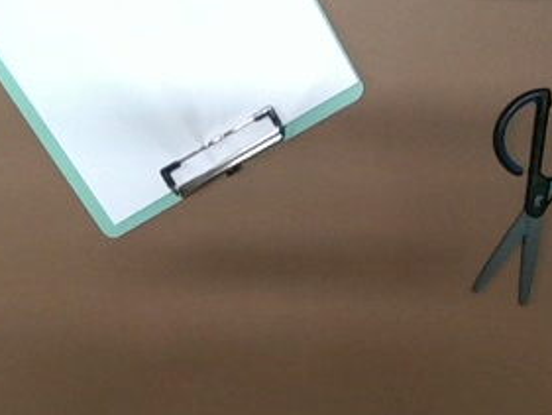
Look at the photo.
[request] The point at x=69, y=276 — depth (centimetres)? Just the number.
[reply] 58.8
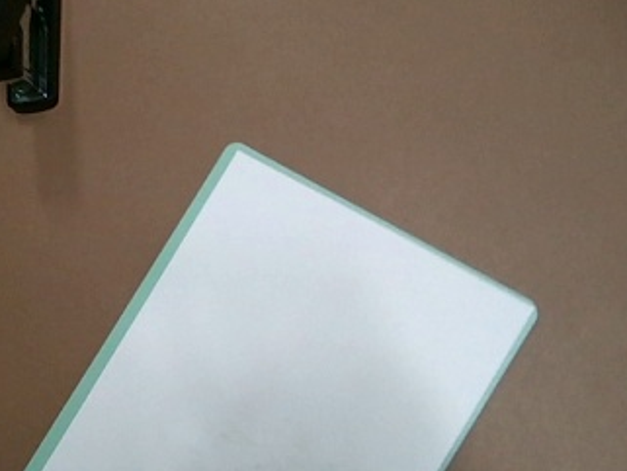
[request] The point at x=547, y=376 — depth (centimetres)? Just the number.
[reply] 45.3
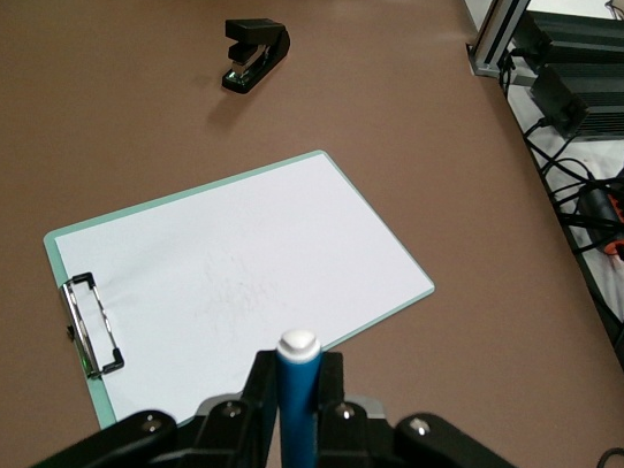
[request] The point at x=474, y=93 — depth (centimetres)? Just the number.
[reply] 67.7
